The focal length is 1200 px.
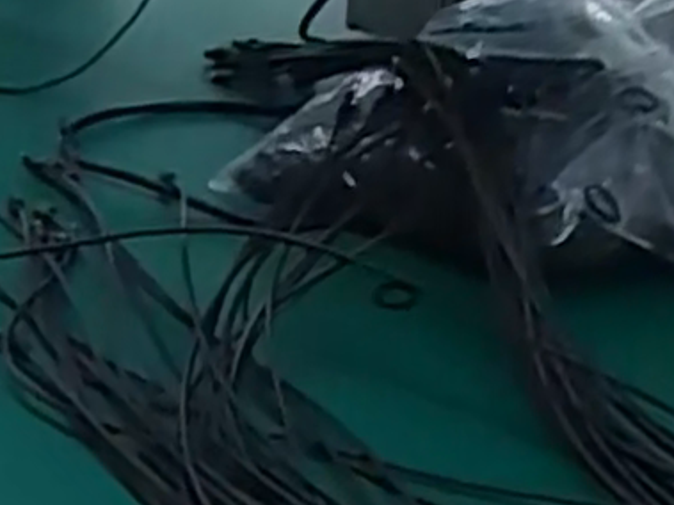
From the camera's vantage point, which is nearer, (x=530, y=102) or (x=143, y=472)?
(x=143, y=472)

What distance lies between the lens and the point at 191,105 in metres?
0.958

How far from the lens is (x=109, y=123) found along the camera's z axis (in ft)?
3.001

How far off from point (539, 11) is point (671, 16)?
0.303 ft

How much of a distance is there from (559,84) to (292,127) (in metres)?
0.179

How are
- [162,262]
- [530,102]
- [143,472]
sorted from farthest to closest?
[530,102] → [162,262] → [143,472]

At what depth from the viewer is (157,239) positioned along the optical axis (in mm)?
686

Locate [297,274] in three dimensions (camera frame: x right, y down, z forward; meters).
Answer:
(-0.020, 0.012, 0.619)

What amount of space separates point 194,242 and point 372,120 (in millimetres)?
154

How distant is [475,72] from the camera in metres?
0.810

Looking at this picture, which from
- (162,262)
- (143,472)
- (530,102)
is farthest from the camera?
(530,102)

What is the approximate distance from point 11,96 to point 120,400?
1.376ft

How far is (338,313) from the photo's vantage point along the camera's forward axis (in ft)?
2.256

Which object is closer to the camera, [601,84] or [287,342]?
[287,342]

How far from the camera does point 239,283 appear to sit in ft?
2.060

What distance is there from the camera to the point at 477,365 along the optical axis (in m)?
0.646

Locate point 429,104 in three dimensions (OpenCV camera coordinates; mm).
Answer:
(56, -90, 731)

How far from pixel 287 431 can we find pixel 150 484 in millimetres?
75

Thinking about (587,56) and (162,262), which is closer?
(162,262)

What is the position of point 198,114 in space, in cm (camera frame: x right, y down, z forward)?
(-10.9, -10.8, 93.9)

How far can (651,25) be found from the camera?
0.827 m

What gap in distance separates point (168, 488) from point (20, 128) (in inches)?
16.81

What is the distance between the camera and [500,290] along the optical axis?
0.682 m
